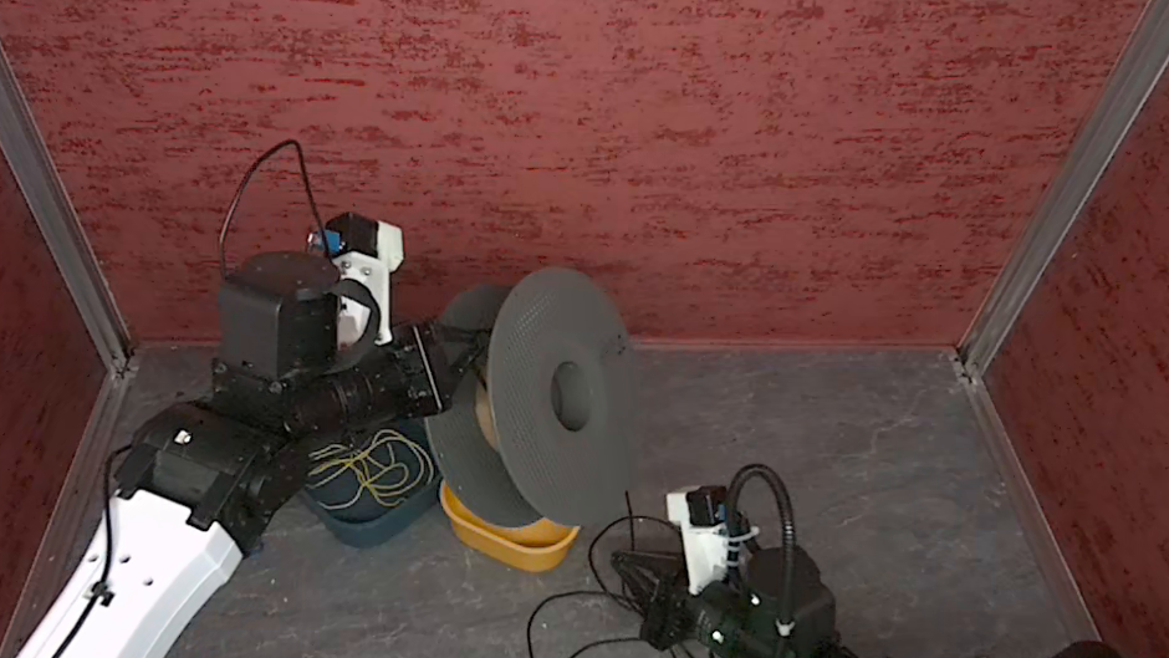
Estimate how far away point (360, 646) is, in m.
0.96
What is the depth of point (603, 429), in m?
0.72
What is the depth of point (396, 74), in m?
0.96
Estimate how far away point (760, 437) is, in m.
1.15
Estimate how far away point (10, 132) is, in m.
0.99
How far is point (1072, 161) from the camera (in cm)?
101.7
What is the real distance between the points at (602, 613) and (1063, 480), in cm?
59.3
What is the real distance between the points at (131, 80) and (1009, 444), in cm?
116.7
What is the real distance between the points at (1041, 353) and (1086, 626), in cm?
34.2
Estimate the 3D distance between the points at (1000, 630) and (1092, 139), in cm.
54.7
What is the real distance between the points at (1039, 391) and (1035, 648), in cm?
35.0
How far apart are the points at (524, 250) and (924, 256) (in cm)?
51.1
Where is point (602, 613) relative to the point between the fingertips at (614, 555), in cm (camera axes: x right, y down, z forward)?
-0.2, 7.8, 10.0
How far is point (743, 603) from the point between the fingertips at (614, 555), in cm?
17.4
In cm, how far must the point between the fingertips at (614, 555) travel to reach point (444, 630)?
21.7
